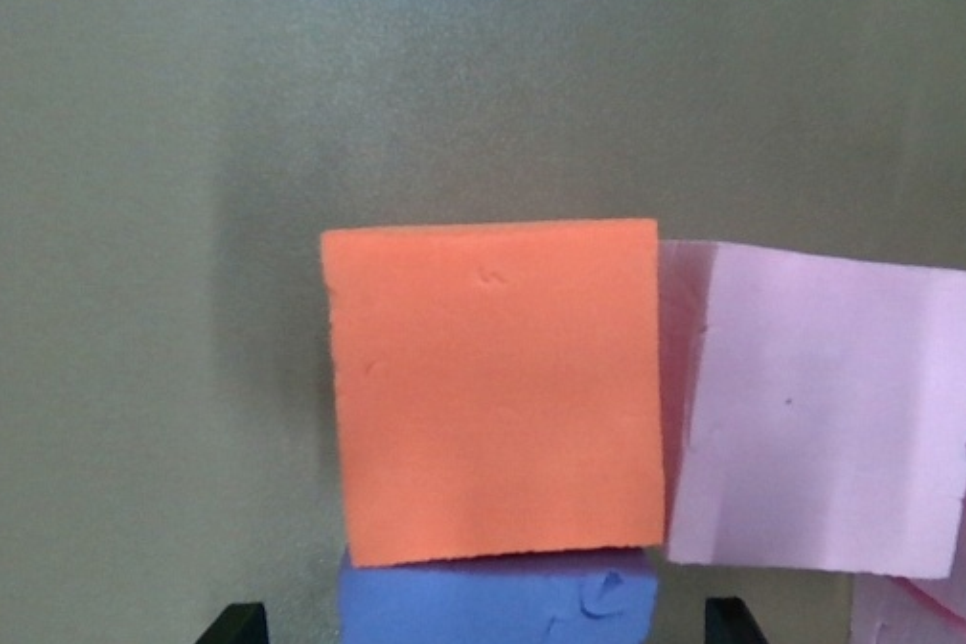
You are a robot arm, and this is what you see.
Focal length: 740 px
(1) To aim straight at the orange block at (495, 388), how far up or down in the gripper frame should the gripper travel?
Solution: up: 5.5 cm
(2) Work out how far left or right the orange block at (495, 388) is from the claw.
Solution: right: 0.3 cm
